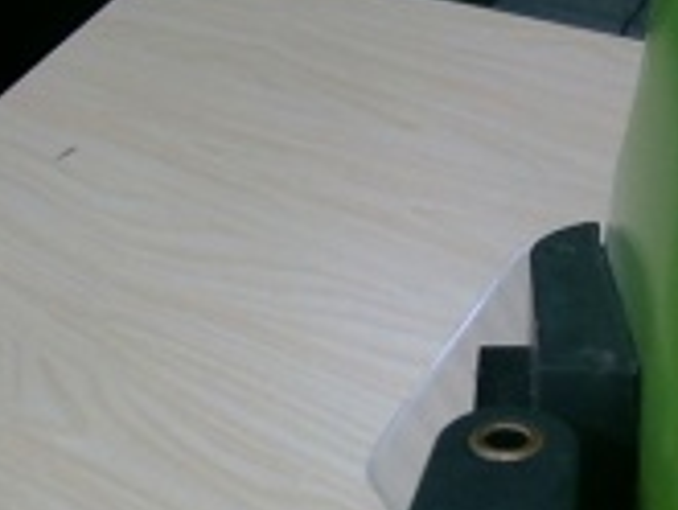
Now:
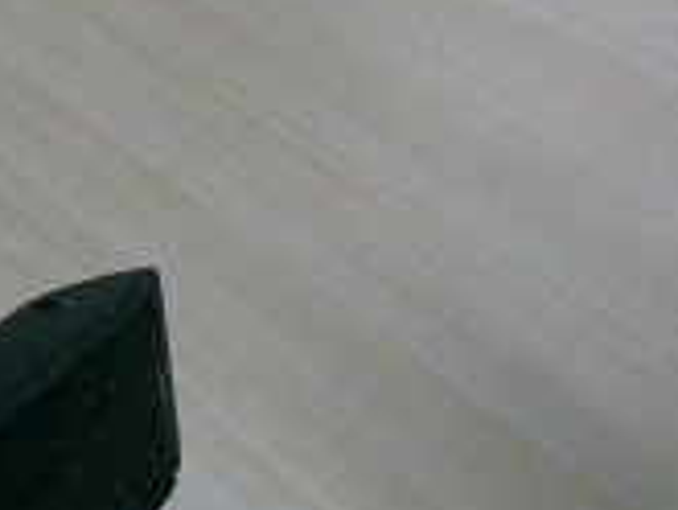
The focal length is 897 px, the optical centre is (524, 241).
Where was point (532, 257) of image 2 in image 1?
out of view
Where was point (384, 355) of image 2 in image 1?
out of view
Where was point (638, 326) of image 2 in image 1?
out of view
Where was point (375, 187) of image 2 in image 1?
out of view
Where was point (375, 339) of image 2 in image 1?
out of view
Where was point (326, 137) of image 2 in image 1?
out of view
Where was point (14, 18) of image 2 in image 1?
out of view
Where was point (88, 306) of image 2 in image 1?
on the gripper
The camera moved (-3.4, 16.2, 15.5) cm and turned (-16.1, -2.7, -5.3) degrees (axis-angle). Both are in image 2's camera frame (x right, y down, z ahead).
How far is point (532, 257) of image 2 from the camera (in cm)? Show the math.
In image 1: out of view, so can't triangulate
Depth by eye ≈ 19.2 cm
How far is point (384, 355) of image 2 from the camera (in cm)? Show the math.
In image 1: out of view, so can't triangulate
Depth by eye ≈ 19.0 cm
